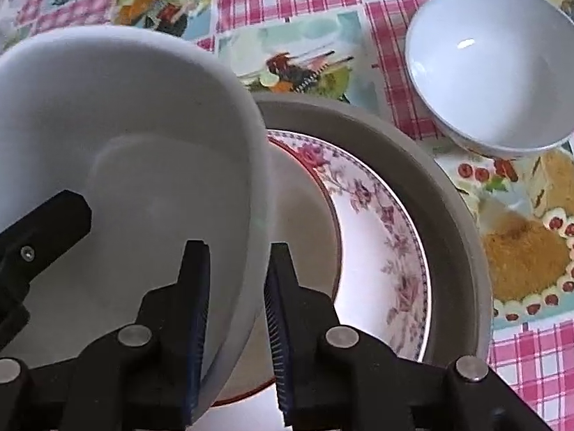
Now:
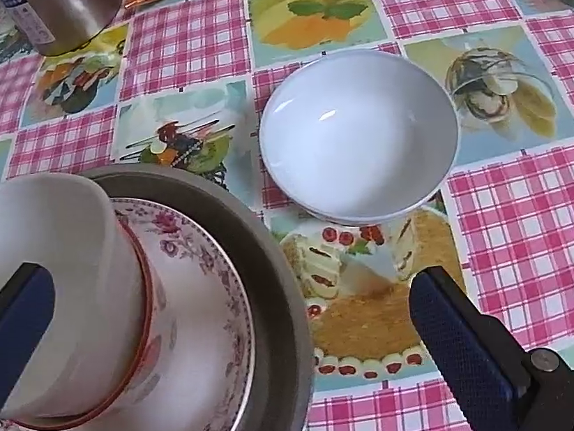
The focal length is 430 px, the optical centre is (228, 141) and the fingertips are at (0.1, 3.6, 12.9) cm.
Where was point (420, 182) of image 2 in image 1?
[560, 116]
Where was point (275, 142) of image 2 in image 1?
[418, 70]
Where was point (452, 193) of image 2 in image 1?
out of view
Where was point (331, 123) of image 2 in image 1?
[470, 53]
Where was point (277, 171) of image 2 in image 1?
[423, 100]
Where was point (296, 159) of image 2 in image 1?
[439, 89]
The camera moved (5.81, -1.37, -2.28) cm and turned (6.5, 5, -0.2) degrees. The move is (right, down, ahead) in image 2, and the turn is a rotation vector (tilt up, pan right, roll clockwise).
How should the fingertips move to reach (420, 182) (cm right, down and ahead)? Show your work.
Match in image 1: (560, 116)
Lens distortion: too large to triangulate
Depth ≈ 22.2 cm
Right of the camera ≈ 10.7 cm
Down from the camera ≈ 2.3 cm
Offset = (right, down, depth) - fingertips = (10.7, 2.3, 22.2) - (0.1, 3.6, 12.9) = (10.6, -1.3, 9.3) cm
Is that point where the fingertips would close? no
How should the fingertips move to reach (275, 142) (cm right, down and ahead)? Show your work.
Match in image 1: (418, 70)
Lens distortion: too large to triangulate
Depth ≈ 25.5 cm
Right of the camera = (x - centre x) * depth / focal length = (275 - 228) * 25.5 / 430 = 2.8 cm
Down from the camera = (y - centre y) * depth / focal length = (142 - 141) * 25.5 / 430 = 0.1 cm
Offset = (right, down, depth) - fingertips = (2.8, 0.1, 25.5) - (0.1, 3.6, 12.9) = (2.7, -3.5, 12.6) cm
Is that point where the fingertips would close? no
